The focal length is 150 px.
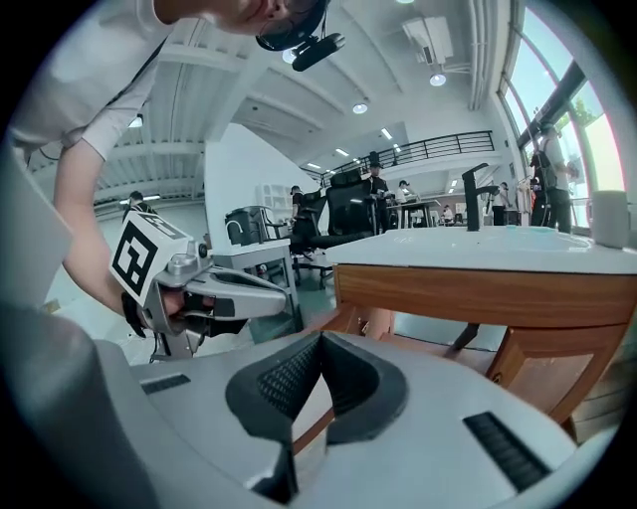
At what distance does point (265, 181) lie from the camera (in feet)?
12.90

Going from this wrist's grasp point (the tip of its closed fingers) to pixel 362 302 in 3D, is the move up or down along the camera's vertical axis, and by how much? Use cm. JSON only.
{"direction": "down", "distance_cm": 3.6}

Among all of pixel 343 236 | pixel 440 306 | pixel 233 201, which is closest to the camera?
pixel 440 306

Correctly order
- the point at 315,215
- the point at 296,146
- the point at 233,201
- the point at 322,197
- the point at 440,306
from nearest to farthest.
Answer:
the point at 440,306 < the point at 315,215 < the point at 322,197 < the point at 233,201 < the point at 296,146

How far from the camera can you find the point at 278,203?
4.18m

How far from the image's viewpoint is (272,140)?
24.063ft

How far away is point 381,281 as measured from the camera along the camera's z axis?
240 mm

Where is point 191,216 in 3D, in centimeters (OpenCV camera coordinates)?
(-504.9, -157.6, 477.8)

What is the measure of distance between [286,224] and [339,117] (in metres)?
6.33

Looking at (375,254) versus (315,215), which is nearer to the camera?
(375,254)

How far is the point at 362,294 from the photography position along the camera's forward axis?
271 millimetres

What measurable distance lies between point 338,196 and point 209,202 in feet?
7.62

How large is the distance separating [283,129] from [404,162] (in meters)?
6.38

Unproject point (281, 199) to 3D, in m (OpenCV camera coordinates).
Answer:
(-1.151, -1.701, 4.270)

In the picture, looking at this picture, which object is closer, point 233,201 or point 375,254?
point 375,254

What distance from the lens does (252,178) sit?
363.0 cm

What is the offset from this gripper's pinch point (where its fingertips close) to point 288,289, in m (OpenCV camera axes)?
(-0.231, 0.203, 1.004)

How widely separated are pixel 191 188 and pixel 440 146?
9131 mm

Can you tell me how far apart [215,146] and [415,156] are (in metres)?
6.60

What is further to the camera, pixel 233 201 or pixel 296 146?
pixel 296 146

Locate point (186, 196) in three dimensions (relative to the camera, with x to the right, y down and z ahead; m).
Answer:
(-5.108, -2.301, 4.434)

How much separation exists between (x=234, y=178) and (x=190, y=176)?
1.88 meters

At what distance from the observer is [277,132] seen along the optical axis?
6.74 meters

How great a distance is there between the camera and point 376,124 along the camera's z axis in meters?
5.20

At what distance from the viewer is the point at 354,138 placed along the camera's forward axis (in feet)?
20.73

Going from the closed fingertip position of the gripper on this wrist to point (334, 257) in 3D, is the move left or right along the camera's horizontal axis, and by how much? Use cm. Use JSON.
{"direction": "right", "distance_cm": 3.7}

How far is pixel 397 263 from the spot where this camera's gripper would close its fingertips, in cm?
17.3
